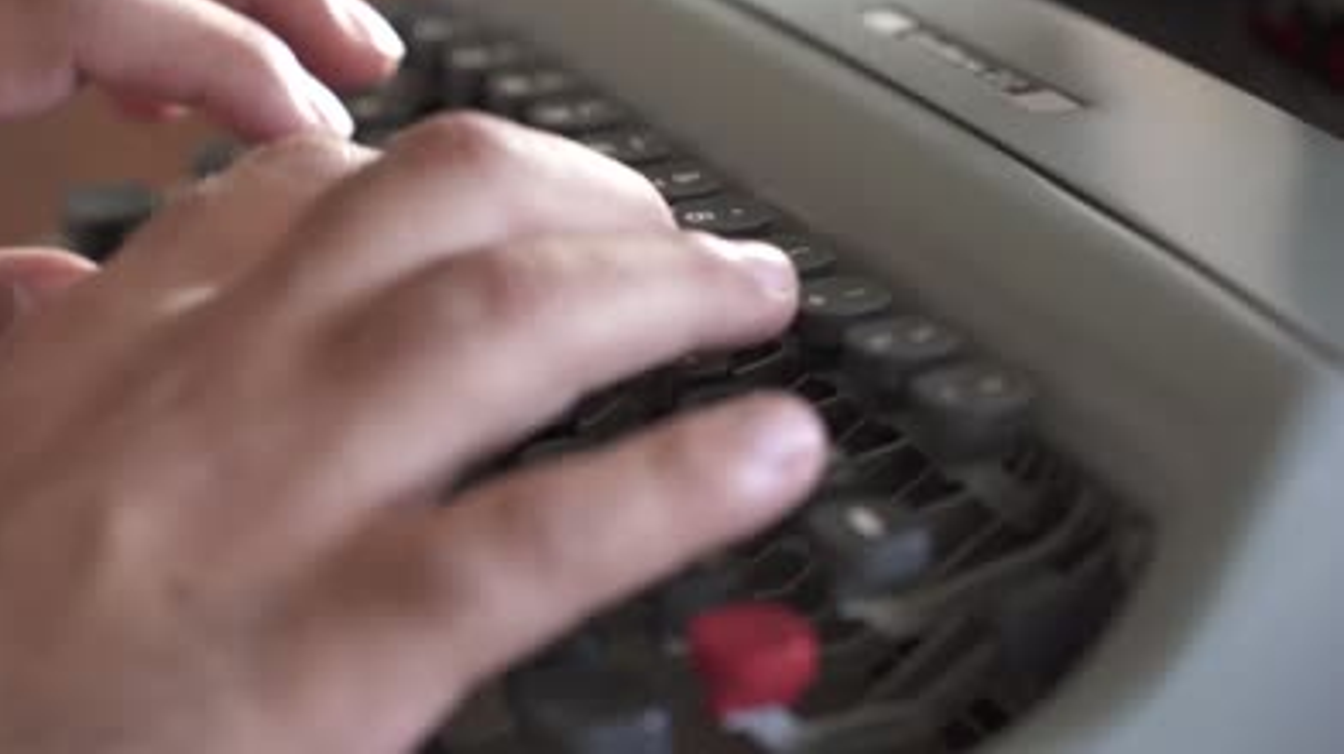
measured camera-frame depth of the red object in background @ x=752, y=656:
351 millimeters
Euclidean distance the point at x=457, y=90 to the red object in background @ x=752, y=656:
158 millimeters
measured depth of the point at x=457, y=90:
491 millimeters
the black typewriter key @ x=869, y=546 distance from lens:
359 millimeters
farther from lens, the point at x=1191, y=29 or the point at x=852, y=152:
The point at x=1191, y=29
